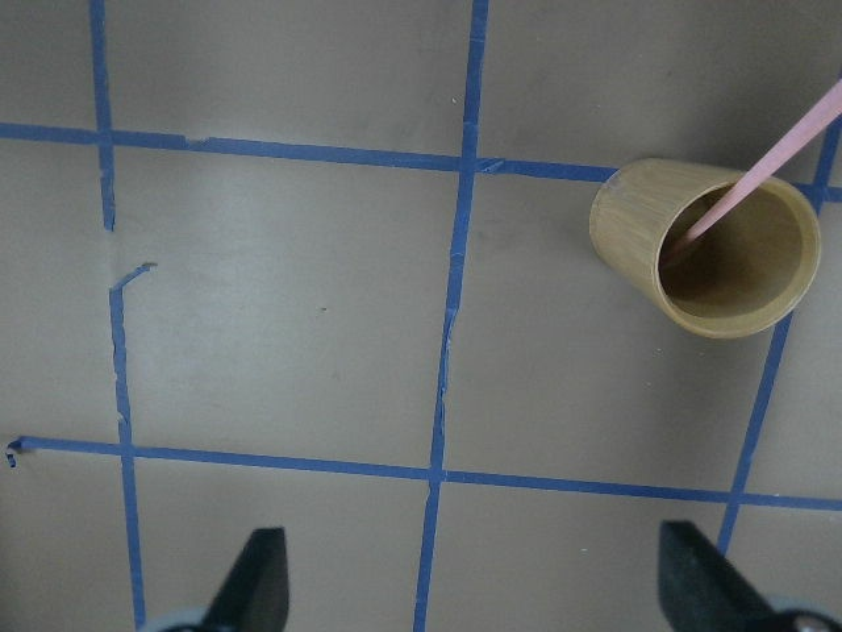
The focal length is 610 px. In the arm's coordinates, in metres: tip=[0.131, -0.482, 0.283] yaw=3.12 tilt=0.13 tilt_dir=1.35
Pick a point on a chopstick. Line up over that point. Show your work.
Chopstick: pixel (788, 145)
Spot straight below the gripper: (450, 301)
Offset right in the image: about 0.134 m
Offset up in the image: about 0.100 m
Image right, in the arm's axes = (cos(yaw), sin(yaw)) = (cos(3.12), sin(3.12)) = (-1.000, 0.022)
Image up, in the arm's axes = (-sin(yaw), cos(yaw)) = (-0.022, -1.000)
Move = offset right * image right + offset up * image up = 0.134 * (-1.000, 0.022) + 0.100 * (-0.022, -1.000) = (-0.136, -0.097) m
Target = tip + move = (0.131, -0.482) + (-0.136, -0.097) = (-0.005, -0.579) m
Distance to move = sqrt((-0.136)^2 + (-0.097)^2) = 0.167 m
Lined up before the move (within 0.02 m)? 0.167 >= 0.02, so no
